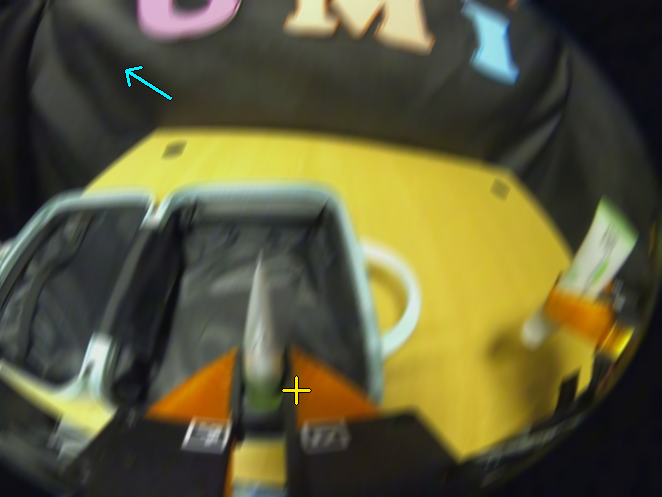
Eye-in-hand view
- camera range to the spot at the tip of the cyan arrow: 383 mm.
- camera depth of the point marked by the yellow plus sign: 97 mm.
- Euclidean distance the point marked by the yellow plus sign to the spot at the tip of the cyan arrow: 839 mm.
